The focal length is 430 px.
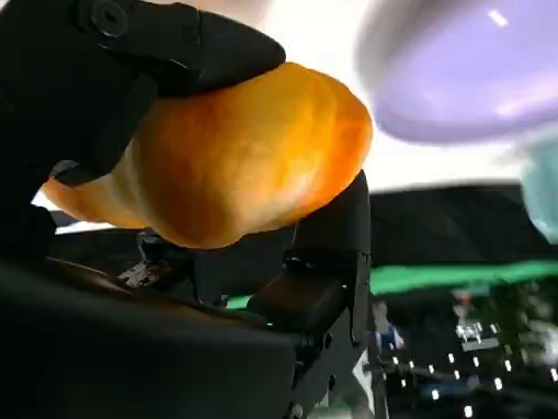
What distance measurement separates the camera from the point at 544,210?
41.4cm

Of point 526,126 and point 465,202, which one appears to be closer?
point 526,126

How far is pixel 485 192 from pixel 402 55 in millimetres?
767

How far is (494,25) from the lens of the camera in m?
0.221

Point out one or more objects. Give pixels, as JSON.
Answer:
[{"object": "bread", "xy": [240, 166]}]

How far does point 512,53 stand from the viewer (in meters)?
0.249

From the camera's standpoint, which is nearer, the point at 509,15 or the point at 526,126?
the point at 509,15

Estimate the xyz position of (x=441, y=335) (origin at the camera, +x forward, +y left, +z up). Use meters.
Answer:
(3.533, -1.379, -1.069)

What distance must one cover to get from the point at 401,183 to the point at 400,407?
4.184 metres

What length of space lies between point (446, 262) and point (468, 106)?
0.611 meters

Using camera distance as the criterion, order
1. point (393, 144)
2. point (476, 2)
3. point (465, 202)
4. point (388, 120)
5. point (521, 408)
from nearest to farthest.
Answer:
point (476, 2), point (388, 120), point (393, 144), point (465, 202), point (521, 408)

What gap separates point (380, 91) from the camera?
22.3 cm

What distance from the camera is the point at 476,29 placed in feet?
0.728

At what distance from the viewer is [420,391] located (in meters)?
4.108

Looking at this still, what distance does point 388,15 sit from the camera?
0.203 m

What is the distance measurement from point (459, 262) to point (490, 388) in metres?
3.873

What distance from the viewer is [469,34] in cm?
22.7

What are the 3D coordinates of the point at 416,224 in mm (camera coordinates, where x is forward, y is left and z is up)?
(830, -269, -29)
